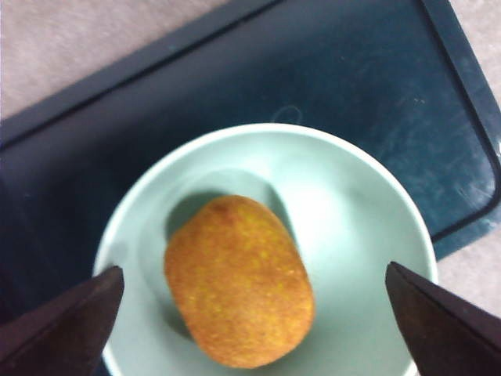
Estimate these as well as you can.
Q: Assuming camera axes x right, y down, z forward, what's the position vector of the brownish-orange fruit with respect to the gripper fingertips, in cm?
A: [-0.8, 0.7, 1.6]
